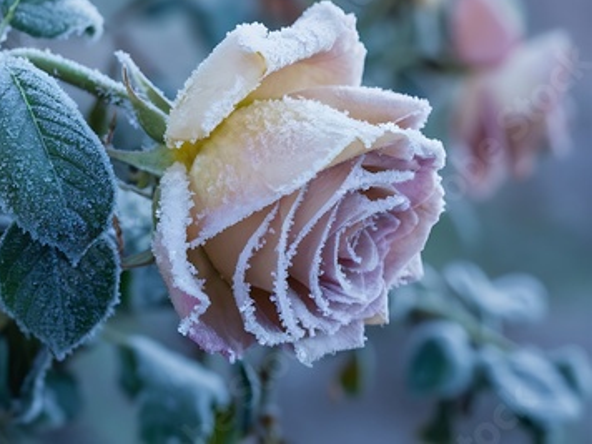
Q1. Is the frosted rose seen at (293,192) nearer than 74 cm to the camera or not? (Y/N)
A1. Y

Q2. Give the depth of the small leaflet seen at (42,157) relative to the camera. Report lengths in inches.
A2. 13.4 in

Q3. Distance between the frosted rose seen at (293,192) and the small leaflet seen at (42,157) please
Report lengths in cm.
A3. 5.4 cm

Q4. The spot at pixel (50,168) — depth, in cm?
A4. 33.8 cm

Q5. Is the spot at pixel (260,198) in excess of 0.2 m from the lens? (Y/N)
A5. Y

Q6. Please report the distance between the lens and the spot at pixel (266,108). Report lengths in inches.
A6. 13.8 in

